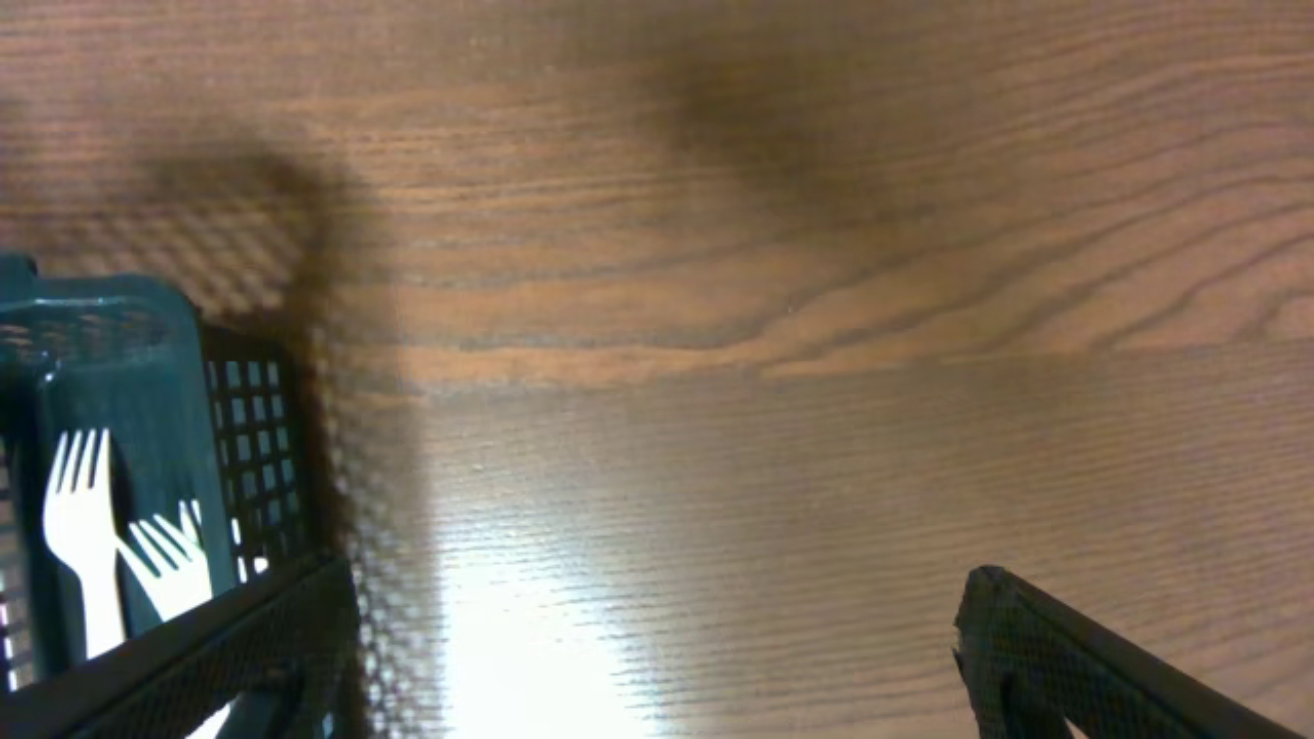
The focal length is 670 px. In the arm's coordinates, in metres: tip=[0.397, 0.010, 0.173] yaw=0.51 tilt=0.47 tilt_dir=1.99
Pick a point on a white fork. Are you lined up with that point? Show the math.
White fork: pixel (79, 536)
Going straight down, the gripper lands at: (631, 466)
Error right in the image ≈ -0.213 m
Error up in the image ≈ -0.027 m
Image right, in the arm's axes = (cos(yaw), sin(yaw)) = (cos(0.51), sin(0.51)) = (0.873, 0.488)
Image up, in the arm's axes = (-sin(yaw), cos(yaw)) = (-0.488, 0.873)
Move = error right · image right + error up · image up = -0.213 · (0.873, 0.488) + (-0.027) · (-0.488, 0.873) = (-0.173, -0.128) m
New position = tip + move = (0.397, 0.010) + (-0.173, -0.128) = (0.224, -0.118) m
Distance to move = √((-0.173)² + (-0.128)²) = 0.215 m
Lined up (within 0.02 m)? 0.215 ≥ 0.02, so no
